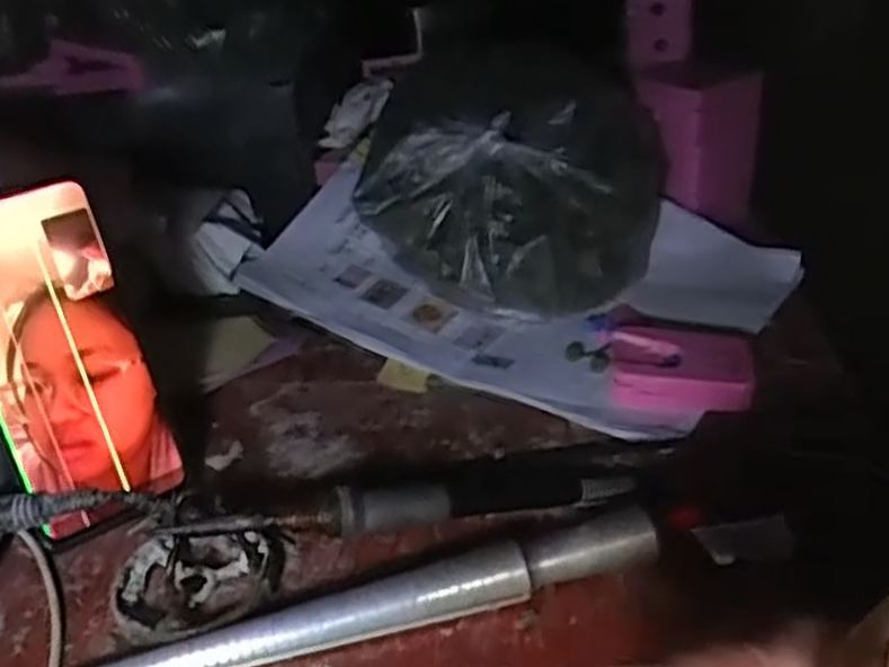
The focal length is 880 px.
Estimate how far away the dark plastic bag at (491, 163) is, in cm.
55.2
